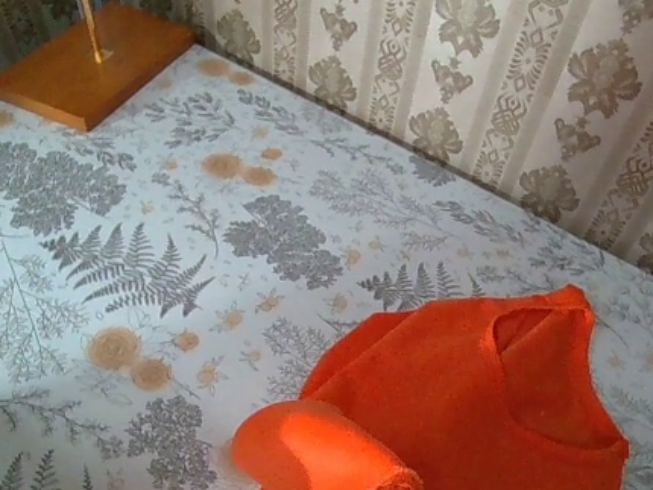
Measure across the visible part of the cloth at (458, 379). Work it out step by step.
Real size ≈ 24.7 cm
Opposite edges: (350, 332), (627, 452)
Size in the image = √((627 - 350)² + (452 - 332)²) = 302 px
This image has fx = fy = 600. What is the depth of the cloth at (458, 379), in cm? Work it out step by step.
Depth = focal length × real size / size in the image = 600 × 24.7 / 302 = 49.1 cm
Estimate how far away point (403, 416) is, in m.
0.464
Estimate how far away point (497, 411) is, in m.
0.477
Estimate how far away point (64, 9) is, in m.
0.761
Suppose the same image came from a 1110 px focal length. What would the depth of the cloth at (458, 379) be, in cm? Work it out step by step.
Depth = focal length × real size / size in the image = 1110 × 24.7 / 302 = 90.8 cm
